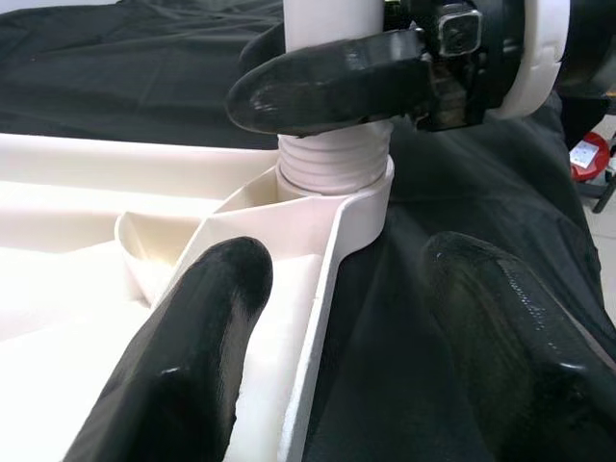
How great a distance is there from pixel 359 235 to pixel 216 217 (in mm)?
64

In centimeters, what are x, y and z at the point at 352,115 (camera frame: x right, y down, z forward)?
(1.2, -3.5, 11.8)

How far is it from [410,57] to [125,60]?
0.328 meters

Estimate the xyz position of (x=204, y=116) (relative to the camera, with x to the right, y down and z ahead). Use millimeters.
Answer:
(-77, -82, 278)

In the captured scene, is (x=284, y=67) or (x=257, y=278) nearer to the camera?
(x=257, y=278)

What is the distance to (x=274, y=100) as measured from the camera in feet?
0.389

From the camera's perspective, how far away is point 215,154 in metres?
0.198

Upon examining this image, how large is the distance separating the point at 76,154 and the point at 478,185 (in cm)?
21.7

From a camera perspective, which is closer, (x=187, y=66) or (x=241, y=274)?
(x=241, y=274)

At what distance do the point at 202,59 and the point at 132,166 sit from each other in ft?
0.634

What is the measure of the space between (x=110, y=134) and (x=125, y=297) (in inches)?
6.09

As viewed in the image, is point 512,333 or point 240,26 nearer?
point 512,333

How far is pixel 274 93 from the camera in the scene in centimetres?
11.8

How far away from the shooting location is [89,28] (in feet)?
1.394

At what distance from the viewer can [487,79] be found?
0.123 m

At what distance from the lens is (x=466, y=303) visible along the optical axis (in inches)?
2.96

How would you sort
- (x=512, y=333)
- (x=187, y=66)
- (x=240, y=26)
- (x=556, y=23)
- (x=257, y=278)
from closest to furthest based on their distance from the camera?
(x=512, y=333), (x=257, y=278), (x=556, y=23), (x=187, y=66), (x=240, y=26)

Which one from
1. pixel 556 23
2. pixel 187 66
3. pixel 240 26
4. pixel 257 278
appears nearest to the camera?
pixel 257 278

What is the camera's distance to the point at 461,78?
0.406 feet

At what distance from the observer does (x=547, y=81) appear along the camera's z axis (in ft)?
0.402

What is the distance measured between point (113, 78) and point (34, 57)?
99 millimetres

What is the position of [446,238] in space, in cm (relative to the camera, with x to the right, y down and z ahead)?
(3.2, 0.2, 9.5)

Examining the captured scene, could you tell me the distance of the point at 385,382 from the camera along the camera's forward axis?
0.447 ft
